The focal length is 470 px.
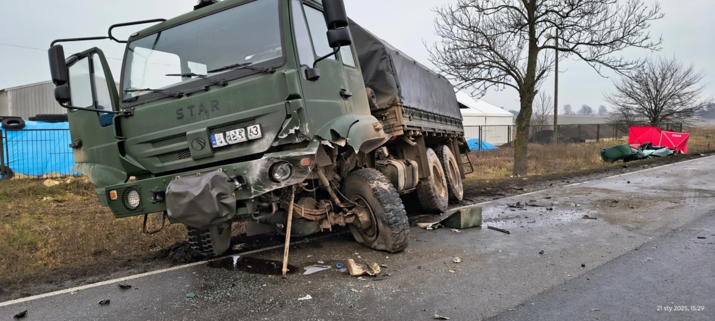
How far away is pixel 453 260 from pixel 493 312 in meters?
1.51

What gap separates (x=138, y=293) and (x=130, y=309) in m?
0.40

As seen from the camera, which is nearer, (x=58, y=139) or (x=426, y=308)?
(x=426, y=308)

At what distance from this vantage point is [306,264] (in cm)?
495

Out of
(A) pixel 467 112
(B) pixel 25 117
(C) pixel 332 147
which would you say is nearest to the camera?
(C) pixel 332 147

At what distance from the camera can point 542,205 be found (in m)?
8.70

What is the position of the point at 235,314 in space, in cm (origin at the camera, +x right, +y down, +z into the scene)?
(-92, 116, 357)

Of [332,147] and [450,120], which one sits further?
[450,120]

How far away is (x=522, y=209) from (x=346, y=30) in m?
5.54

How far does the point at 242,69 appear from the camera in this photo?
4484 millimetres

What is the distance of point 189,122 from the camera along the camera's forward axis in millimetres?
4562

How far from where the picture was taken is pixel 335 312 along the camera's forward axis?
139 inches

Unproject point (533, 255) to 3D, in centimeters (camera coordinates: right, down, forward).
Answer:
(191, 104, 513)

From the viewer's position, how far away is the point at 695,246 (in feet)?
17.5

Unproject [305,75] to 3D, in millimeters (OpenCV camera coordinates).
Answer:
(-485, -796, 4430)

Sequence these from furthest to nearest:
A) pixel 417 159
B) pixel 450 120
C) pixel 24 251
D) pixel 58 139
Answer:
pixel 58 139
pixel 450 120
pixel 417 159
pixel 24 251

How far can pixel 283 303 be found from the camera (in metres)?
3.77

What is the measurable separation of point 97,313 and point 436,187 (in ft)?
19.0

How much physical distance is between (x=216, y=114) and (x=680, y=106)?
39974 millimetres

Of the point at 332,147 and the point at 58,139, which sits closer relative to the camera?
the point at 332,147

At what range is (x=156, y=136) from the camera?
4730mm

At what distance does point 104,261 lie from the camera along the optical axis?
17.6 ft

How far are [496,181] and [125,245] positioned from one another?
32.6 ft
